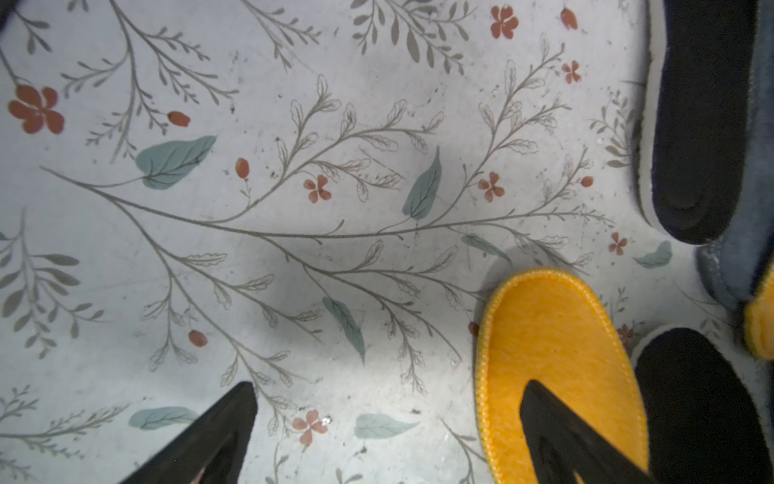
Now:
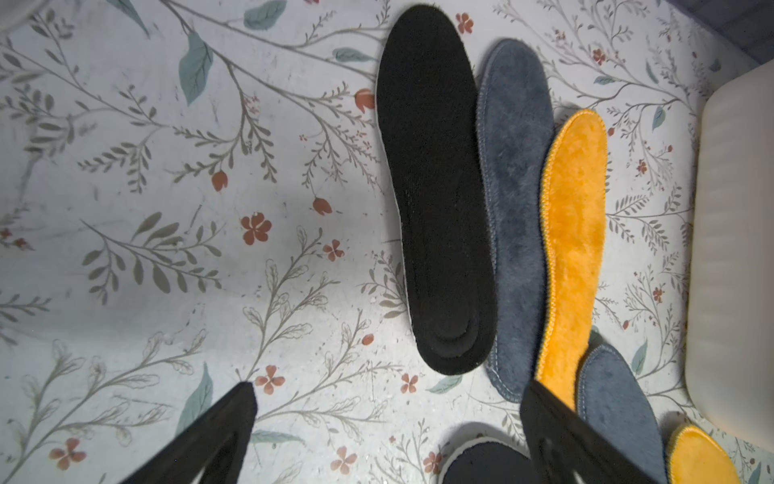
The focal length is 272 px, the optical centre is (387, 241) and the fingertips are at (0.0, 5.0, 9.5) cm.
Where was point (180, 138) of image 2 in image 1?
out of view
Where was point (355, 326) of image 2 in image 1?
[578, 162]
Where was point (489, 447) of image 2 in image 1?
[686, 338]
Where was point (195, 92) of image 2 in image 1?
out of view
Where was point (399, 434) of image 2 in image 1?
[598, 293]
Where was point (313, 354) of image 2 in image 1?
[534, 177]
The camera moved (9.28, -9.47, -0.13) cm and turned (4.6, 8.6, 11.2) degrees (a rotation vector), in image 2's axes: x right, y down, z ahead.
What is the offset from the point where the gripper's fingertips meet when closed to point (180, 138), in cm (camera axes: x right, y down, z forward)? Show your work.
Match in image 1: out of view, so can't triangulate
Depth by eye ~ 14.9 cm
Right of the camera ~ -11.3 cm
Down from the camera ~ -5.3 cm
From the fingertips = (right, down, depth) - fingertips = (-11.3, -5.3, 14.9) - (0.0, 5.0, 9.5) = (-11.3, -10.3, 5.4) cm
Between the fingers? no
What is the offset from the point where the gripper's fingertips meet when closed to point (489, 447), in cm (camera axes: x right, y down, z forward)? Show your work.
Match in image 1: (686, 338)
Lens distortion: small
With the camera's turn undone = (686, 338) rotated by (-4.6, -8.6, -11.2) degrees = (626, 298)
Disparity in y = 298 - 447 = -149 px
Pixels from centre = 298 - 241 = 57 px
Depth = (focal length * move down - pixels from centre * move ahead) / disparity = (272 * (-9.47) - 57 * (-0.13)) / (-149) = (-2575.84 - (-7.41)) / (-149) = -2568.43 / (-149) = 17.2 cm
Right of the camera ~ 6.5 cm
Down from the camera ~ 12.3 cm
From the fingertips = (right, down, depth) - fingertips = (6.5, 12.3, 17.2) - (0.0, 5.0, 9.5) = (6.5, 7.3, 7.7) cm
Between the fingers? no
